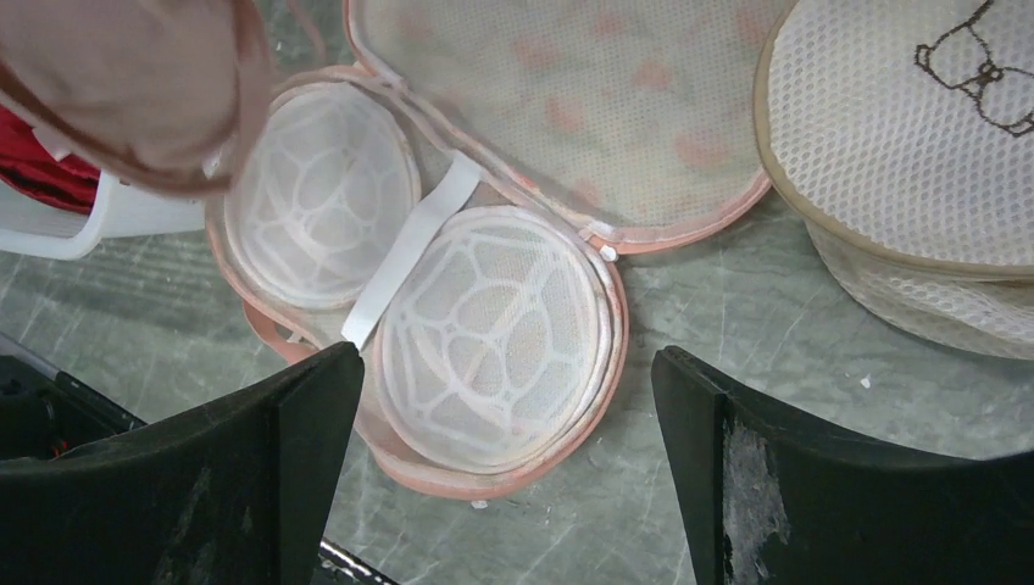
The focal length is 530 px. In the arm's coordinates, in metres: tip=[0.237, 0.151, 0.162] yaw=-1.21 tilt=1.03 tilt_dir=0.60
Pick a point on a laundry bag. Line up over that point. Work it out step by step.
Laundry bag: pixel (895, 85)
Spot straight below the gripper: (609, 353)
Gap right in the picture ≈ 0.127 m
Gap up in the picture ≈ 0.111 m
Picture right, in the arm's axes = (cos(yaw), sin(yaw)) = (cos(-1.21), sin(-1.21)) = (0.353, -0.936)
Picture up, in the arm's axes = (-sin(yaw), cos(yaw)) = (0.936, 0.353)
Move = gap right * picture right + gap up * picture up = 0.127 * (0.353, -0.936) + 0.111 * (0.936, 0.353) = (0.149, -0.080) m
New position = tip + move = (0.237, 0.151) + (0.149, -0.080) = (0.386, 0.071) m
Length of the move = sqrt(0.149^2 + (-0.080)^2) = 0.169 m
Already lined up (within 0.02 m)? 0.169 >= 0.02, so no
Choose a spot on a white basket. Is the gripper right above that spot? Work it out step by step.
White basket: pixel (48, 232)
Spot straight below the gripper: (609, 353)
Gap right in the picture ≈ -0.364 m
Gap up in the picture ≈ 0.080 m
Picture right, in the arm's axes = (cos(yaw), sin(yaw)) = (cos(-1.21), sin(-1.21)) = (0.353, -0.936)
Picture up, in the arm's axes = (-sin(yaw), cos(yaw)) = (0.936, 0.353)
Move = gap right * picture right + gap up * picture up = -0.364 * (0.353, -0.936) + 0.080 * (0.936, 0.353) = (-0.054, 0.369) m
New position = tip + move = (0.237, 0.151) + (-0.054, 0.369) = (0.183, 0.520) m
Length of the move = sqrt((-0.054)^2 + 0.369^2) = 0.373 m
Lined up (within 0.02 m)? 0.373 >= 0.02, so no
